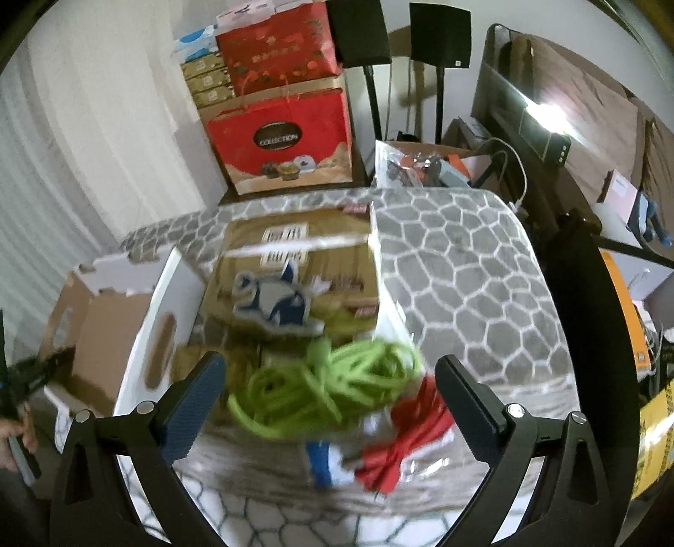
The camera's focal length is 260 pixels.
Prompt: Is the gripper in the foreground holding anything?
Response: The gripper's jaws are open and don't appear to be holding anything.

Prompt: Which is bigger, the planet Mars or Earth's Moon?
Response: Mars

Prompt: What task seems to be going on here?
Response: Items on a table seem to be getting sorted or packed, perhaps into the open white box.

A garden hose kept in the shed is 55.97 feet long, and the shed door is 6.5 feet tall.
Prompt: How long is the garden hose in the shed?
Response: The garden hose is 55.97 feet long.

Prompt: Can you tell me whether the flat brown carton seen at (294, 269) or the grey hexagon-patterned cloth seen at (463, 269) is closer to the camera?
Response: the flat brown carton

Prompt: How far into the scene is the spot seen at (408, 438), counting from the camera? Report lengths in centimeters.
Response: 12.5 centimetres

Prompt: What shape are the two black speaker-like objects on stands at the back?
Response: Roughly rectangular boxes

